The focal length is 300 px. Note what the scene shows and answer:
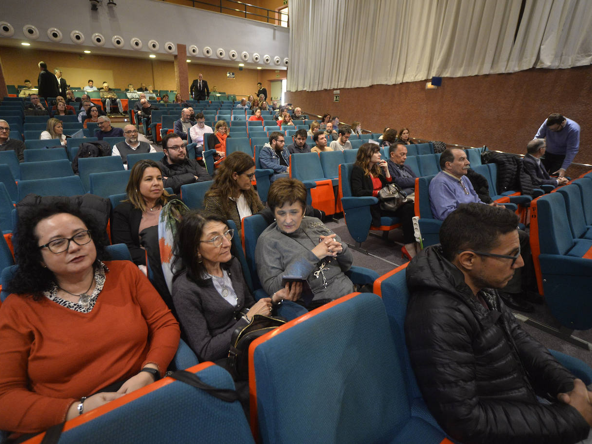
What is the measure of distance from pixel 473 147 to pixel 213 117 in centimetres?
650

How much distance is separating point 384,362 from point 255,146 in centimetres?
414

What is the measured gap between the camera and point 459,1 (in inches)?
253

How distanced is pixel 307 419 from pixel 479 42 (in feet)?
25.4

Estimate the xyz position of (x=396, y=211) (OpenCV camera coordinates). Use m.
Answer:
(1.05, -0.11, 3.14)

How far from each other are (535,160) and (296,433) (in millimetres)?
4640

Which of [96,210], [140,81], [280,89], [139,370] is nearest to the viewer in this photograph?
[139,370]

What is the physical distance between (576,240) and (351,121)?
873 centimetres

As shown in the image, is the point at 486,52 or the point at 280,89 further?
the point at 280,89

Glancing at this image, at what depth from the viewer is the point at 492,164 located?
401cm

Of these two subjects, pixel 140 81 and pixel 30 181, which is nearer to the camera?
pixel 30 181

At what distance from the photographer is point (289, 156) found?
4.09 m

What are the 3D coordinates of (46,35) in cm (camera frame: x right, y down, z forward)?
(-814, -608, 942)

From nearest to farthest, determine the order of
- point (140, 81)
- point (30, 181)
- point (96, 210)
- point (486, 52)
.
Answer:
1. point (96, 210)
2. point (30, 181)
3. point (486, 52)
4. point (140, 81)

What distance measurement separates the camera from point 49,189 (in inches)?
96.4

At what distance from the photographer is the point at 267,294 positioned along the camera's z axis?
4.97 ft

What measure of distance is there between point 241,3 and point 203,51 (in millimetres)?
2926

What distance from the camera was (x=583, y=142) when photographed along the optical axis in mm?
4814

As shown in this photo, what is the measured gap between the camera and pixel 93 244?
106 cm

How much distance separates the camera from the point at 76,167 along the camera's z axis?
3412mm

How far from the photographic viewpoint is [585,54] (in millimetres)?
4710

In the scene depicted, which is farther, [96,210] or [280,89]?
[280,89]

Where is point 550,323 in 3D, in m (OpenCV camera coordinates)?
(1.76, 0.70, 2.12)
